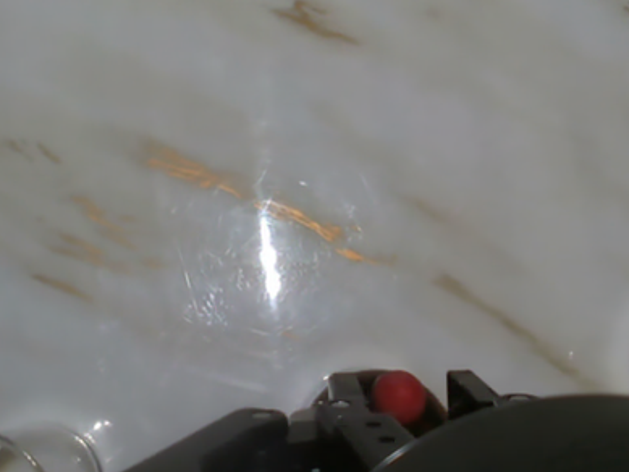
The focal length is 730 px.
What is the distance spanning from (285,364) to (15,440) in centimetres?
12.3

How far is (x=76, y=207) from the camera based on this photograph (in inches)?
13.27

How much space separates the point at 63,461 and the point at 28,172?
133mm

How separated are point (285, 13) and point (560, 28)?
0.13m

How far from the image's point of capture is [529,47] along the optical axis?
1.173ft

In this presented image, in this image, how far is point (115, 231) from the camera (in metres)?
0.34

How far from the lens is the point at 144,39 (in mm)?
352

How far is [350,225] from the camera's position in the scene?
0.34m

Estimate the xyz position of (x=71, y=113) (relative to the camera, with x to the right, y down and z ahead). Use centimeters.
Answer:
(-11.6, -5.8, 34.5)

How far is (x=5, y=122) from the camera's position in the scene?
1.125 feet

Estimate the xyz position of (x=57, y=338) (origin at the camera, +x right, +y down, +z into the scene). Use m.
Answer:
(-0.116, 0.046, 0.327)

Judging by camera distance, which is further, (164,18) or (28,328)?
(164,18)

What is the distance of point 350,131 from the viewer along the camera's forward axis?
1.141 ft

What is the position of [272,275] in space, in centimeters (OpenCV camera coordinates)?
(-1.9, 1.8, 33.5)

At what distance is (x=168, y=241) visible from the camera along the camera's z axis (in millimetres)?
336

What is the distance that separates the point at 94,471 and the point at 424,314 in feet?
0.53

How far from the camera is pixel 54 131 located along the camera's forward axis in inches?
13.50

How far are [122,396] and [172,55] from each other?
0.533ft

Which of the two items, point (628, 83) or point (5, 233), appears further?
point (628, 83)

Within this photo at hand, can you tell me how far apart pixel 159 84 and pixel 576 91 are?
0.654 feet
